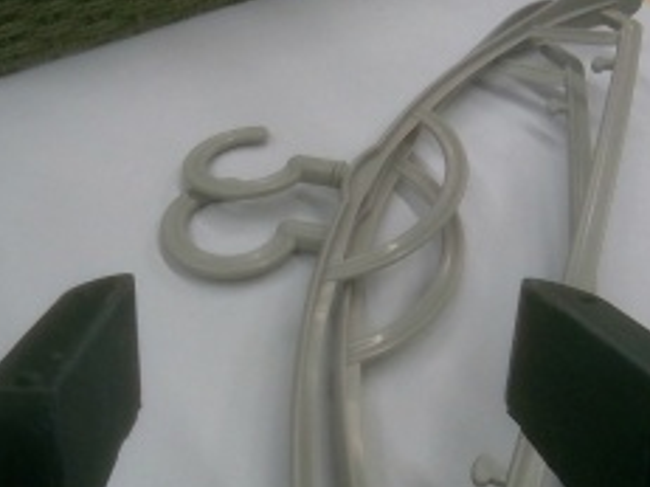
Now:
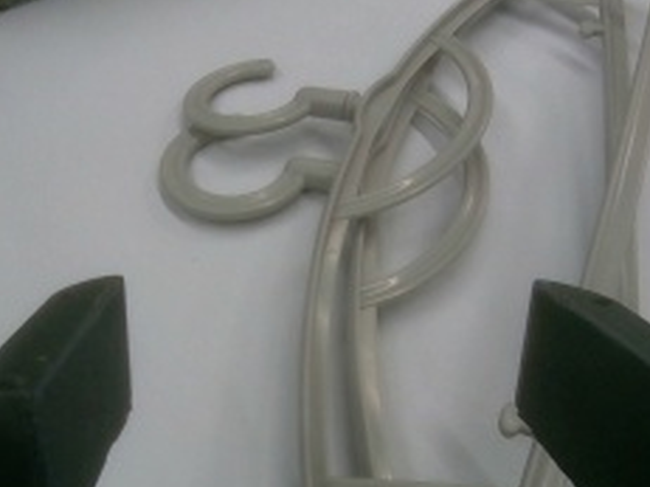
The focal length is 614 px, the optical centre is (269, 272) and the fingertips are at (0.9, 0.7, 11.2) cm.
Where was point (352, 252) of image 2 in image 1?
[339, 313]
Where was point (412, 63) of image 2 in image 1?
[395, 135]
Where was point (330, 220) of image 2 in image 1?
[319, 281]
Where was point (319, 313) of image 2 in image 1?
[309, 367]
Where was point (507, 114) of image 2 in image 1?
[482, 183]
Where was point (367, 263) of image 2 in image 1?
[352, 323]
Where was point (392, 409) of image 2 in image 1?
[375, 461]
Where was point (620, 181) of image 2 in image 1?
[584, 235]
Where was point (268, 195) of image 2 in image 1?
[262, 255]
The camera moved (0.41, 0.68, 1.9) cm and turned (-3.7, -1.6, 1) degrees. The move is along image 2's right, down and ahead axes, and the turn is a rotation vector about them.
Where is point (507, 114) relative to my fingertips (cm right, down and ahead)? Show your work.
Same point in image 1: (482, 183)
Lens distortion: small, but the shift is too small to rely on once the turn is undone
Depth ≈ 28.2 cm
Right of the camera = (x - centre x) × depth / focal length = (507 - 269) × 28.2 / 614 = 10.9 cm
Down from the camera = (y - centre y) × depth / focal length = (114 - 272) × 28.2 / 614 = -7.3 cm
From the fingertips = (right, down, depth) - fingertips = (10.9, -7.3, 28.2) - (0.9, 0.7, 11.2) = (10.0, -8.0, 17.0) cm
Is that point where the fingertips would close? no
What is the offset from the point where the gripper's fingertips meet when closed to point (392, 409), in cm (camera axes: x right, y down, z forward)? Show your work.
Same point in image 1: (375, 461)
Lens distortion: small
Without the rotation = (375, 461) rotated by (3.7, 1.6, -1) degrees = (394, 417)
Shift in y = 417 - 409 = 8 px, too small to triangulate
Depth ≈ 20.2 cm
Right of the camera = (x - centre x) × depth / focal length = (392 - 269) × 20.2 / 614 = 4.0 cm
Down from the camera = (y - centre y) × depth / focal length = (409 - 272) × 20.2 / 614 = 4.5 cm
From the fingertips = (right, down, depth) - fingertips = (4.0, 4.5, 20.2) - (0.9, 0.7, 11.2) = (3.1, 3.8, 9.0) cm
Is that point where the fingertips would close? no
